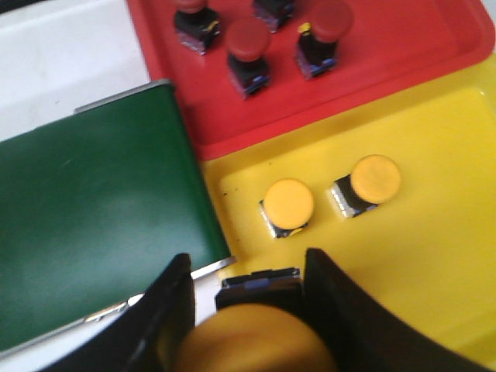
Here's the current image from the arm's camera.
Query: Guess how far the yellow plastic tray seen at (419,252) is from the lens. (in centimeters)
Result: 34.9 cm
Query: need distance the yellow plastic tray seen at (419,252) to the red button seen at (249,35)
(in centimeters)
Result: 24.4 cm
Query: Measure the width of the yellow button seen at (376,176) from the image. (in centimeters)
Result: 3.5 cm
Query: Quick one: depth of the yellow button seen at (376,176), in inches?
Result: 11.4 in
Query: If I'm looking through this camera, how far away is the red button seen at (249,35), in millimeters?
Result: 317 mm
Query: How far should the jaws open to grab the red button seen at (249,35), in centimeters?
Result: 3.6 cm
